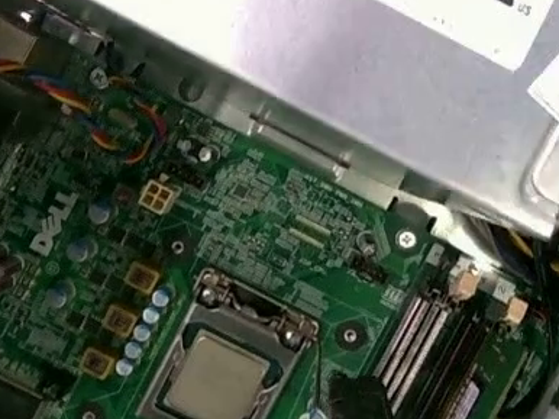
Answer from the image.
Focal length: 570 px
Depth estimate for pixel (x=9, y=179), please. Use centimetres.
22.8 centimetres
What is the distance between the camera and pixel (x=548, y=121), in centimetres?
7.9 centimetres
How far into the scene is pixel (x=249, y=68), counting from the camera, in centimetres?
8.0 centimetres
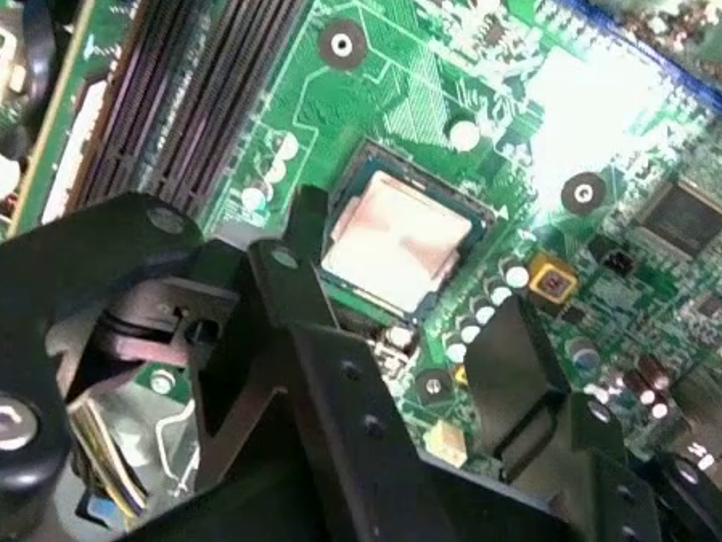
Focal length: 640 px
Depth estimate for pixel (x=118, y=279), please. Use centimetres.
8.8 centimetres
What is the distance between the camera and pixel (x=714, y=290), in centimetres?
18.7 centimetres
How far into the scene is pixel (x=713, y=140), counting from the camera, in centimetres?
16.8 centimetres
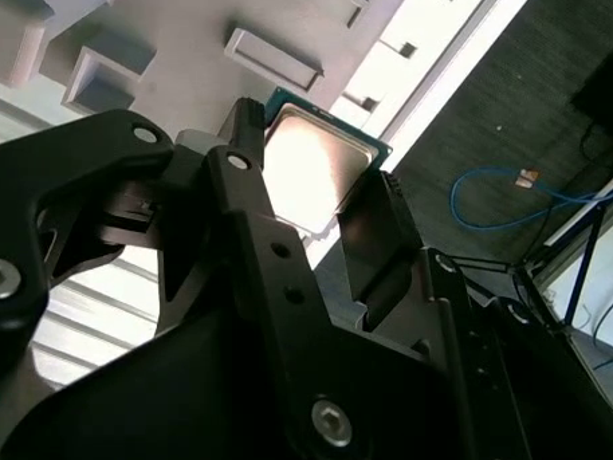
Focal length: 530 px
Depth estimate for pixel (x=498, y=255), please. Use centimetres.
150.1 centimetres
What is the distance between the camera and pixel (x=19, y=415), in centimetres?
6.3 centimetres
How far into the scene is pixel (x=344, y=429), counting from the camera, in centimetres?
6.6 centimetres
